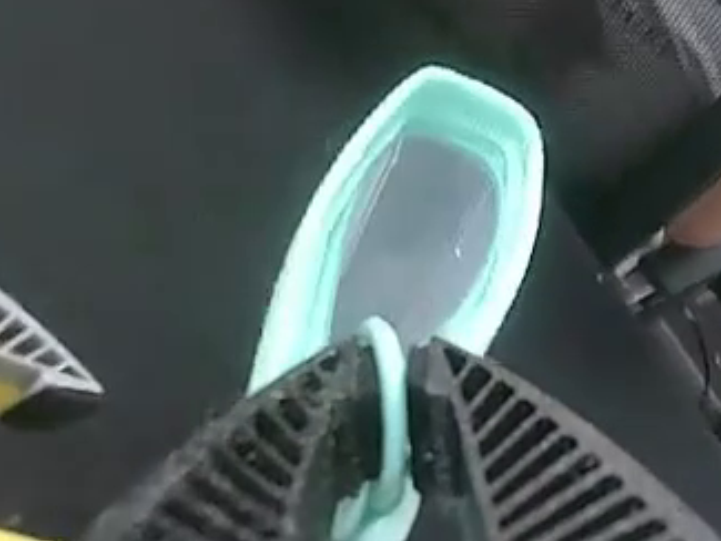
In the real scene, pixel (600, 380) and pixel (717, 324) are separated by 60 inches, point to point.
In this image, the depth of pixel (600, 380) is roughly 19 inches.
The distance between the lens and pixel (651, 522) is 4 inches.
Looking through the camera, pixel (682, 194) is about 26 inches away.
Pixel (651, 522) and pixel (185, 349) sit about 13 inches from each other.
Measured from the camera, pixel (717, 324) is 75 inches away.
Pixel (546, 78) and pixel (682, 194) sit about 5 inches from each other.
